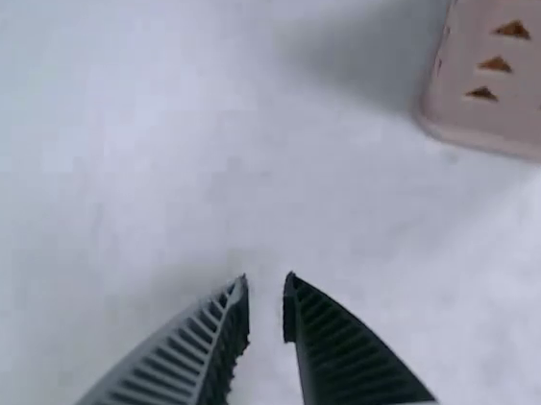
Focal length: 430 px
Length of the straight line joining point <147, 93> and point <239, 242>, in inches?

Roughly 4.0 in in a straight line.

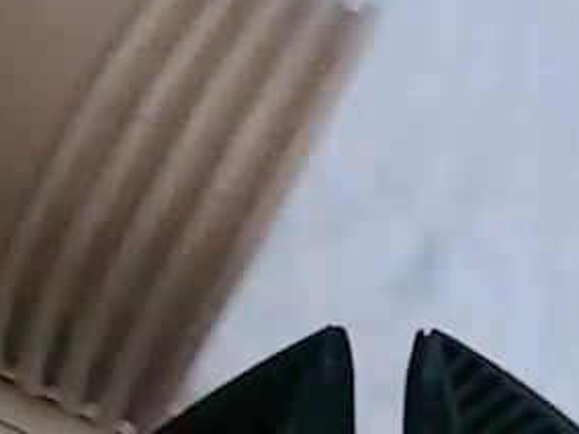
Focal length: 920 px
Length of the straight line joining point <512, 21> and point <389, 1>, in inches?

Roughly 1.0 in in a straight line.

